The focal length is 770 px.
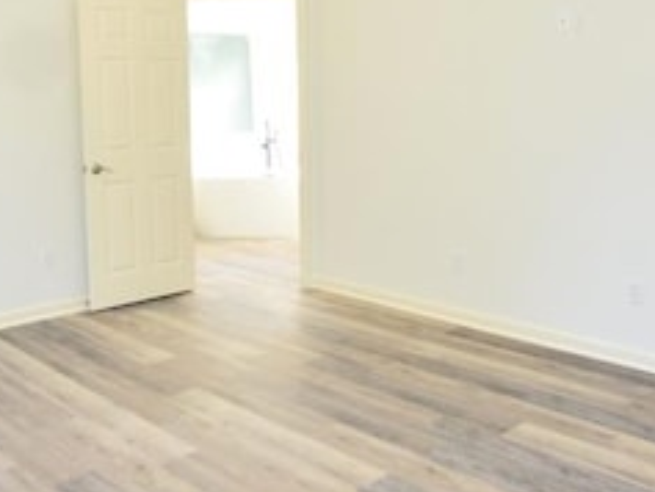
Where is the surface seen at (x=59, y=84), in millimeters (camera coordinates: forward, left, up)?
(4933, 1714, 1056)

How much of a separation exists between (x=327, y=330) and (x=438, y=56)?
1.78 meters

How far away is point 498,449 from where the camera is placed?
324 cm

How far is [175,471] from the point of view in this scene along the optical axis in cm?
314

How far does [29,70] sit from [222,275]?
2181mm

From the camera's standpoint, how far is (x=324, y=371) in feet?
13.5

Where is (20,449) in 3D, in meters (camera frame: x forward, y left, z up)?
(3.35, 1.23, -0.79)

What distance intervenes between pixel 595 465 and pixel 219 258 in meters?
4.25

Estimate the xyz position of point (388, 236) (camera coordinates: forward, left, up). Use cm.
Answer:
(515, -41, 9)

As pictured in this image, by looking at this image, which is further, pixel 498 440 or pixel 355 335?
pixel 355 335

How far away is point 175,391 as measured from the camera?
12.8 feet

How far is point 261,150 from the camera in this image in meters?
8.65

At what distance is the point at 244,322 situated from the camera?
497 cm

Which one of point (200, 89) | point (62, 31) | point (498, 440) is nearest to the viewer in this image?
point (498, 440)

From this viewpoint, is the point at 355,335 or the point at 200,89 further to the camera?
the point at 200,89

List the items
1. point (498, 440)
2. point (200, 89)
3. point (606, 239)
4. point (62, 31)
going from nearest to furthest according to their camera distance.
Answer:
point (498, 440) → point (606, 239) → point (62, 31) → point (200, 89)

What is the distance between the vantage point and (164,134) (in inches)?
213

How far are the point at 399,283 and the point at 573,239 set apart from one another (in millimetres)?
1332

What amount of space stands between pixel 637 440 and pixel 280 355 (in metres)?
1.88

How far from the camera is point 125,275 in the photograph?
534cm

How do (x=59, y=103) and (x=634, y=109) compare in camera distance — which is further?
(x=59, y=103)

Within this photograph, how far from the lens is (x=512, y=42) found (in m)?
4.20

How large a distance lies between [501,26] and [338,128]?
4.85 ft
